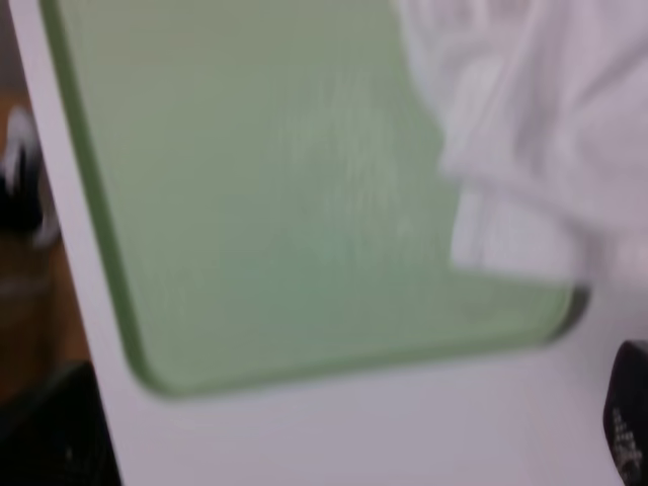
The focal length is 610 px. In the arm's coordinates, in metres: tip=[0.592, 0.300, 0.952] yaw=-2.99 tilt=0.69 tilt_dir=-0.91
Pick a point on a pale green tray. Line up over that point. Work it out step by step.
Pale green tray: pixel (257, 142)
Where the gripper would land: (481, 374)
Offset right in the picture ≈ -0.111 m
Offset up in the picture ≈ 0.124 m
Picture right, in the arm's axes = (cos(yaw), sin(yaw)) = (cos(-2.99), sin(-2.99)) = (-0.989, -0.151)
Picture up, in the arm's axes = (-sin(yaw), cos(yaw)) = (0.151, -0.989)
Move = offset right * picture right + offset up * picture up = -0.111 * (-0.989, -0.151) + 0.124 * (0.151, -0.989) = (0.129, -0.106) m
Goal = tip + move = (0.592, 0.300) + (0.129, -0.106) = (0.721, 0.194) m
Distance to move = sqrt(0.129^2 + (-0.106)^2) = 0.167 m
Lined up before the move (within 0.02 m)? 0.167 >= 0.02, so no
